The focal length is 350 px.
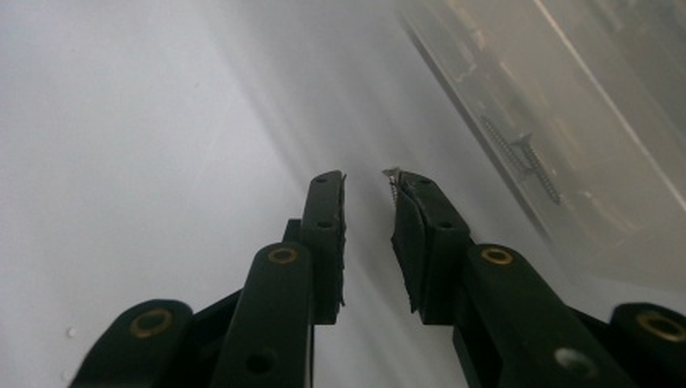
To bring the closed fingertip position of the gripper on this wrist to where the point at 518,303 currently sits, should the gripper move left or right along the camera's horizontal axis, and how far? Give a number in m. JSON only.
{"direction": "right", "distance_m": 0.020}

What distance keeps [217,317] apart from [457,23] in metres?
0.141

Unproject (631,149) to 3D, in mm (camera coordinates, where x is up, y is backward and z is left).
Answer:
(17, -135, -112)

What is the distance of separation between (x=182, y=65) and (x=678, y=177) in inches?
7.82

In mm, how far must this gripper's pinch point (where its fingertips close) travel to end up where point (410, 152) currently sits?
37

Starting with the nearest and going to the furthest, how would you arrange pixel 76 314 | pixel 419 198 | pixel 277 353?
pixel 277 353
pixel 419 198
pixel 76 314

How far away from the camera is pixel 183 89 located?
5.53 inches

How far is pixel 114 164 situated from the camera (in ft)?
0.447

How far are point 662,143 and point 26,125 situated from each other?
249mm

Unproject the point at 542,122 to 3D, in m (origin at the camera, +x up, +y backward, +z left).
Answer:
(0.028, -0.137, -0.079)

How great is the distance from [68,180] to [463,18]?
17.0cm

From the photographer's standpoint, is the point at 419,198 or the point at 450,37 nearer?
the point at 419,198

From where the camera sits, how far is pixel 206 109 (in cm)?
13.9

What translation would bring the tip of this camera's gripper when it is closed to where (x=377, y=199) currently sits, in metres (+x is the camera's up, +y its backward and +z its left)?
(0.004, -0.021, -0.005)

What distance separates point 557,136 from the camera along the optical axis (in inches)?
5.36

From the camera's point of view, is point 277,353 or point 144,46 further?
point 144,46

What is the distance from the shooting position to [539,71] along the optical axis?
140 mm

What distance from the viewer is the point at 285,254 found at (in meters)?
0.073

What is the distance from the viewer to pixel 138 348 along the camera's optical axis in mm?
53

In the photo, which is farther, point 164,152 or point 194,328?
point 164,152

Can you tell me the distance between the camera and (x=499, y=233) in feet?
0.432

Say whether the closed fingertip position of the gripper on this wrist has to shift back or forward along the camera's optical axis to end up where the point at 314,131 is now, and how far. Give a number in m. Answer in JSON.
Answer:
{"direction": "forward", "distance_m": 0.025}

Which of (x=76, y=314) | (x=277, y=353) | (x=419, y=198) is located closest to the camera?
(x=277, y=353)

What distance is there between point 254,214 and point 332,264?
2.64 inches

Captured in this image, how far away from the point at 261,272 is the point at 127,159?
0.336ft

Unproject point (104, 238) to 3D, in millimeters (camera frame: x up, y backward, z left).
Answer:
(-17, -132, 90)

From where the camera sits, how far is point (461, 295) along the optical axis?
75mm
